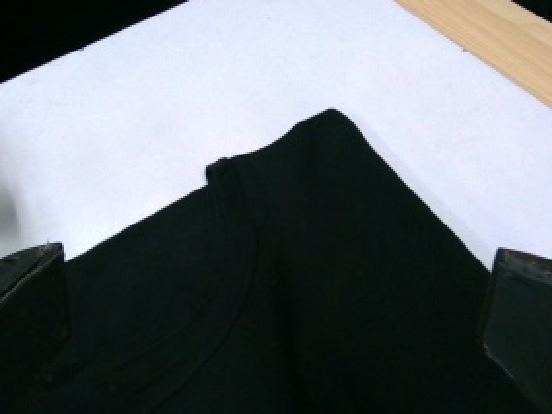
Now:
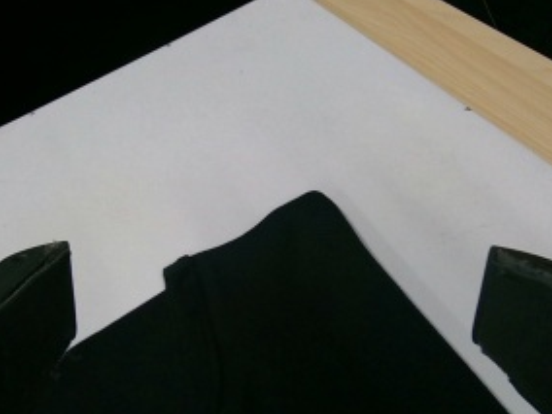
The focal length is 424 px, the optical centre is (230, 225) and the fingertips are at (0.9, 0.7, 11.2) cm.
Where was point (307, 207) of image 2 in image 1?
[327, 121]
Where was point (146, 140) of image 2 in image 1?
[186, 72]
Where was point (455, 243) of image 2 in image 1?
[448, 152]
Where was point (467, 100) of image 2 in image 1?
[464, 47]
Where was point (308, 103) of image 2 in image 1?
[327, 43]
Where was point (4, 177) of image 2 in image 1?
[61, 101]
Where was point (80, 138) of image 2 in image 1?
[127, 70]
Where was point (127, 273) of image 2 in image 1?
[173, 173]
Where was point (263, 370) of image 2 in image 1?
[291, 239]
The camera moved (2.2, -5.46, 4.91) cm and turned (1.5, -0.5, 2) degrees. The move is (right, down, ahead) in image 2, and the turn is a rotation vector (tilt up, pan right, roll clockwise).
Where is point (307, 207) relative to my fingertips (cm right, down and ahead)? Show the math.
In image 1: (327, 121)
Lens distortion: small
Without the rotation = (327, 121) rotated by (-1.5, 0.5, -2) degrees = (327, 129)
Disparity in y = 129 - 207 = -78 px
Pixels from centre = 129 - 225 = -96 px
Depth = (focal length * move down - pixels from centre * move ahead) / disparity = (424 * (-5.46) - (-96) * 4.91) / (-78) = (-2315.04 - (-471.36)) / (-78) = -1843.68 / (-78) = 23.6 cm
Right of the camera = (x - centre x) * depth / focal length = (307 - 230) * 23.6 / 424 = 4.3 cm
Down from the camera = (y - centre y) * depth / focal length = (207 - 225) * 23.6 / 424 = -1.0 cm
From the fingertips = (right, down, depth) - fingertips = (4.3, -1.0, 23.6) - (0.9, 0.7, 11.2) = (3.4, -1.7, 12.4) cm
Between the fingers? no
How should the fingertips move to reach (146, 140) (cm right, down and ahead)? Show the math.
In image 1: (186, 72)
Lens distortion: small
Without the rotation = (186, 72) rotated by (-1.5, 0.5, -2) degrees = (185, 86)
Disparity in y = 86 - 140 = -54 px
Pixels from centre = 86 - 225 = -139 px
Depth = (focal length * move down - pixels from centre * move ahead) / disparity = (424 * (-5.46) - (-139) * 4.91) / (-54) = (-2315.04 - (-682.49)) / (-54) = -1632.55 / (-54) = 30.2 cm
Right of the camera = (x - centre x) * depth / focal length = (146 - 230) * 30.2 / 424 = -6.0 cm
Down from the camera = (y - centre y) * depth / focal length = (140 - 225) * 30.2 / 424 = -6.1 cm
From the fingertips = (right, down, depth) - fingertips = (-6.0, -6.1, 30.2) - (0.9, 0.7, 11.2) = (-6.9, -6.8, 19.0) cm
Between the fingers? no
